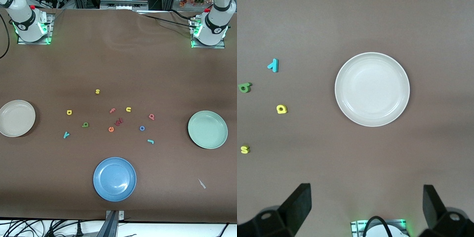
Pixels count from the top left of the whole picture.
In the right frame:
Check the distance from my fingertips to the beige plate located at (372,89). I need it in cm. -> Roughly 38.8 cm.
